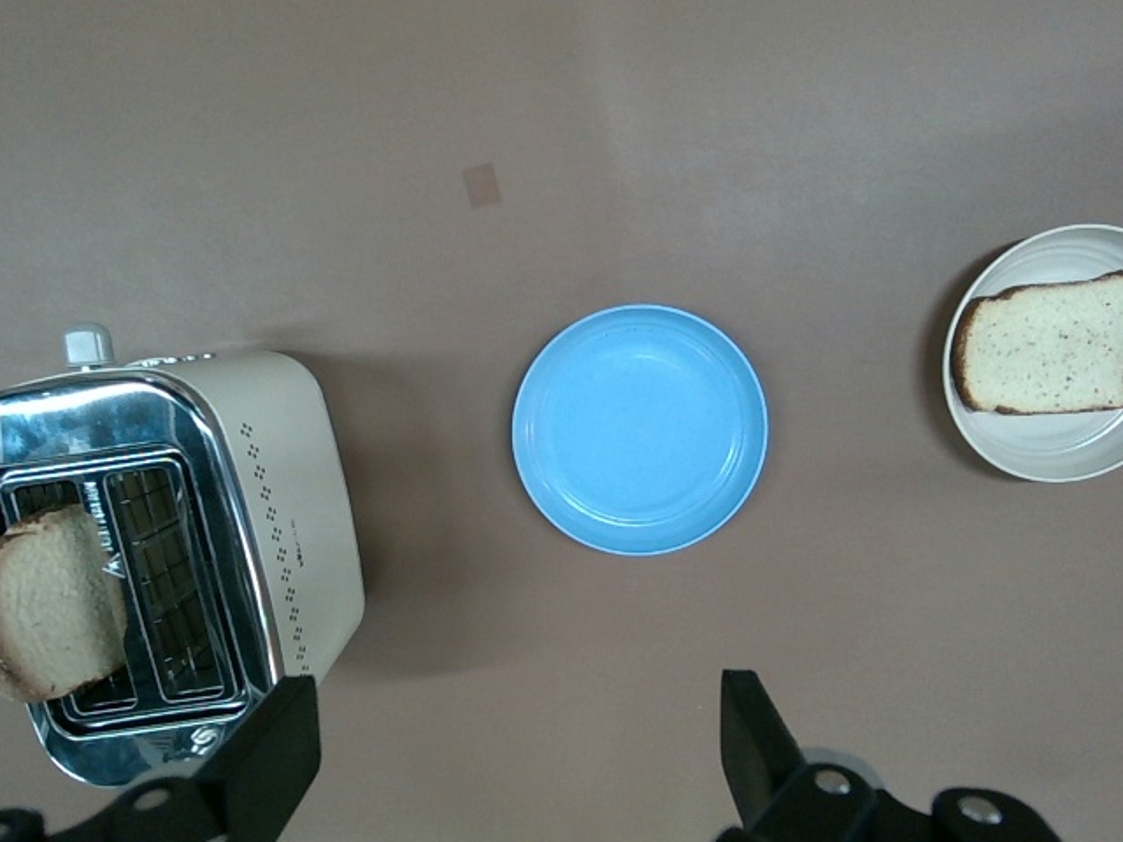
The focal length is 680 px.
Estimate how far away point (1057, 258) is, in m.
0.52
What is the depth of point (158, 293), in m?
0.53
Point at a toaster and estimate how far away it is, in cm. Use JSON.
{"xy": [200, 456], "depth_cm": 37.0}
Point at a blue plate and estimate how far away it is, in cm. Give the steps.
Location: (641, 413)
Opposite edges: (513, 430), (767, 430)
Apparent size = 767 - 513 = 254 px
Physical size ≈ 20.0 cm
Distance from the camera = focal length · physical size / apparent size = 680 · 20.0 / 254 = 53.5 cm
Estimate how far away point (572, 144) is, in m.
0.52
